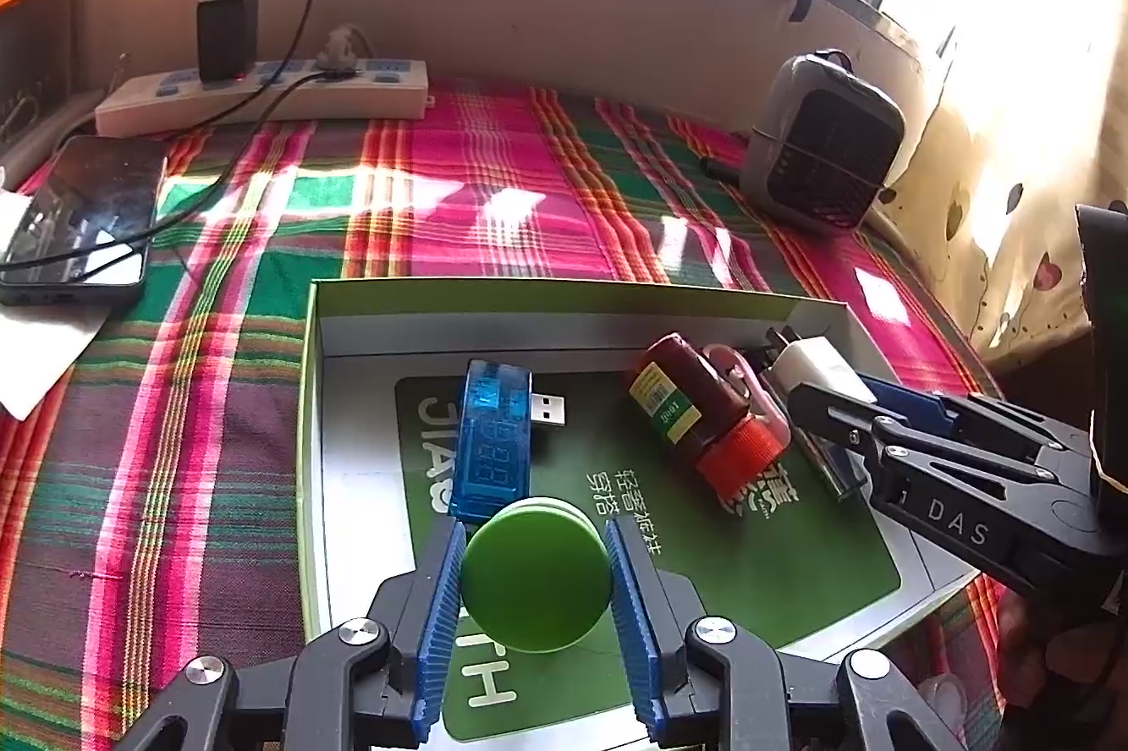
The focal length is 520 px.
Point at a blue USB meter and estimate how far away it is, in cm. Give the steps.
Pixel: (496, 441)
Edges: (458, 440), (531, 449)
Span in the image = sqrt((531 - 458)^2 + (449 - 440)^2) = 74 px
Actual span ≈ 2.2 cm
Distance = focal length * actual span / span in the image = 520 * 2.2 / 74 = 15.5 cm
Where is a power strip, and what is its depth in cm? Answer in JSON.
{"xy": [261, 98], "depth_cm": 27.7}
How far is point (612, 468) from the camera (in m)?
0.176
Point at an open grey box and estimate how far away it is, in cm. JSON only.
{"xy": [574, 291], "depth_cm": 18.3}
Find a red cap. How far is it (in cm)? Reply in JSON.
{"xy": [741, 458], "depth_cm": 15.9}
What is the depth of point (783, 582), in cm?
16.2
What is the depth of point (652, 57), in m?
0.418
